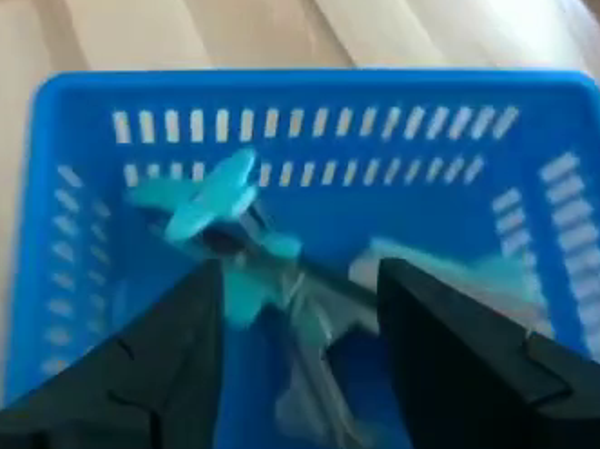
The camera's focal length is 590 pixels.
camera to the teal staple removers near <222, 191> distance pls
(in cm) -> Approx. 14.8 cm.
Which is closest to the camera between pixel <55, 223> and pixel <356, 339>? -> Pixel <55, 223>.
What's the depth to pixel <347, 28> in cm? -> Approx. 23.2 cm.
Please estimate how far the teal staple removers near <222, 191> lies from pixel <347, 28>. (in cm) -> Approx. 11.6 cm.
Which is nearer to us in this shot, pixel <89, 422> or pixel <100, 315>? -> Pixel <89, 422>.
